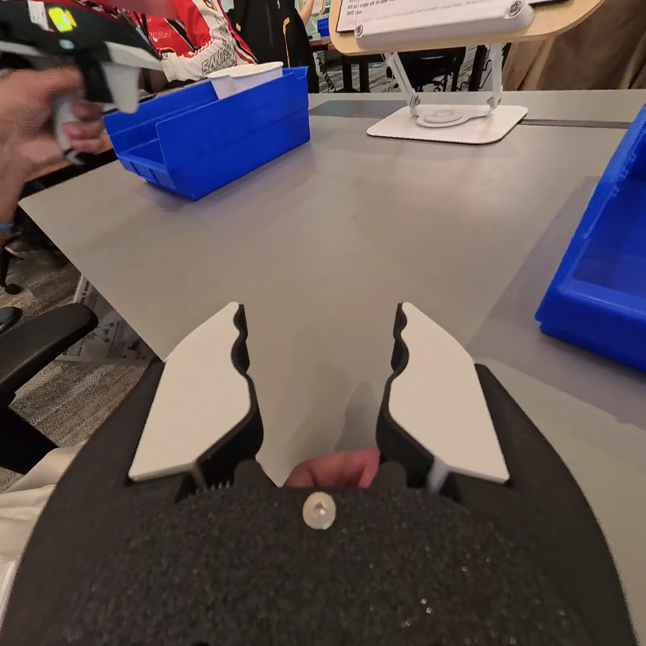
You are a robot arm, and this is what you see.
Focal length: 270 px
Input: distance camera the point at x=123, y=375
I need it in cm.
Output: The camera is 116.9 centimeters from the point at x=123, y=375.
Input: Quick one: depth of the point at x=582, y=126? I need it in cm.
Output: I'd estimate 38.0 centimeters.
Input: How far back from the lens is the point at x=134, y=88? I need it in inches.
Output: The camera is 12.2 inches from the point at x=134, y=88.
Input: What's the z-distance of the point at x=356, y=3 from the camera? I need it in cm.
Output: Roughly 37.6 centimeters.
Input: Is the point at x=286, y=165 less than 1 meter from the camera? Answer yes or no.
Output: Yes.
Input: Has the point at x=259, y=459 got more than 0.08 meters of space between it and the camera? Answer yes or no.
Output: Yes.
